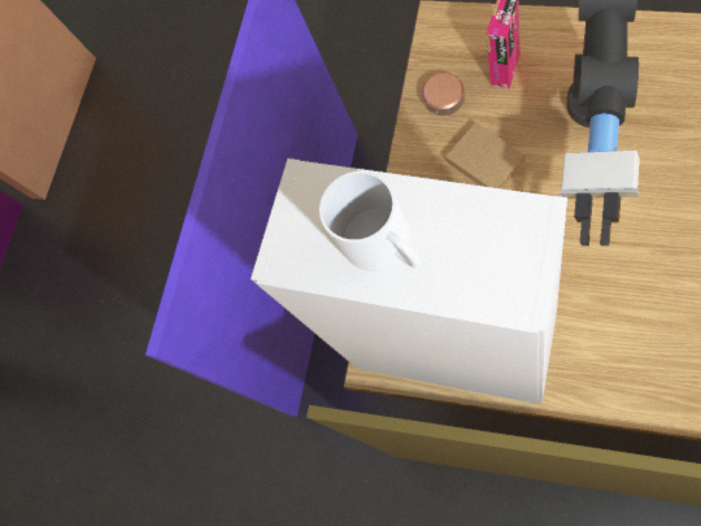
Query: distance from camera to the box located at (484, 157)?
Options: 0.66 metres | 1.41 metres
Result: 1.41 metres
Query: For this image, determine the depth of the mug located at (362, 217).
Options: 0.61 metres | 0.43 metres | 0.87 metres | 0.30 metres
Result: 0.87 metres
Query: what is distance of the can located at (443, 94) to the camera
Options: 1.47 metres | 0.35 metres | 0.72 metres
Result: 1.47 metres
